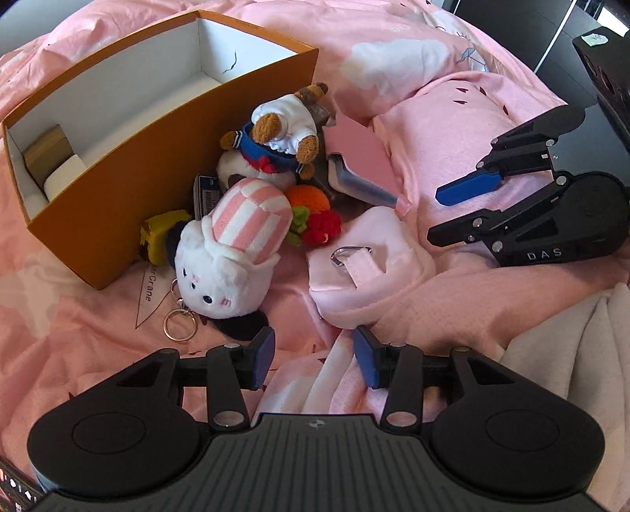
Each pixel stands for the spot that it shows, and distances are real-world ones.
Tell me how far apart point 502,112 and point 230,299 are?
0.987 ft

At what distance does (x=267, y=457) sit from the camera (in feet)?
0.156

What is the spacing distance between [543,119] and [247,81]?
223mm

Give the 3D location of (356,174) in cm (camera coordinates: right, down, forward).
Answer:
(3.1, -7.0, 22.5)

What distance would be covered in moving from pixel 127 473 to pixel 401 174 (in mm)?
282

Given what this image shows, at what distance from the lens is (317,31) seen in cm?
31.2

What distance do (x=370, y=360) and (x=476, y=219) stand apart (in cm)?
11.9

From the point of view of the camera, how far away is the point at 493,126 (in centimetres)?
20.2

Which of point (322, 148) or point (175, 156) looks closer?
point (175, 156)

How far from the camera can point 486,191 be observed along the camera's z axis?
0.620ft

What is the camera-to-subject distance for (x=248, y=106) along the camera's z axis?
20.9 cm

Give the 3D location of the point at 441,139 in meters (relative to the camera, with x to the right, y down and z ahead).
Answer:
(0.109, -0.109, 0.225)

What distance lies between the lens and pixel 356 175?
0.225 metres

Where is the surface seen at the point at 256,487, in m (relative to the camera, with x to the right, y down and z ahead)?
(-0.010, 0.039, 0.039)

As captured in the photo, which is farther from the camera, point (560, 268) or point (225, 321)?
point (225, 321)

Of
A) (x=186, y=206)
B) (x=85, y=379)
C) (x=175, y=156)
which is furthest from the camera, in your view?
(x=186, y=206)

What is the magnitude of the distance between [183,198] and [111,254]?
7.8 cm

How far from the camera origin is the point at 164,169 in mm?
184

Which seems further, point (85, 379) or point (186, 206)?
point (186, 206)

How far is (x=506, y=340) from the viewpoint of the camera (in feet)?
0.357

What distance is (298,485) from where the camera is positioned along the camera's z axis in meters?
0.040

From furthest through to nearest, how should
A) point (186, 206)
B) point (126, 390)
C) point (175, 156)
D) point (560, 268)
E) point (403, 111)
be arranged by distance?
point (403, 111), point (186, 206), point (175, 156), point (560, 268), point (126, 390)

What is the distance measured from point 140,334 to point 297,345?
127mm
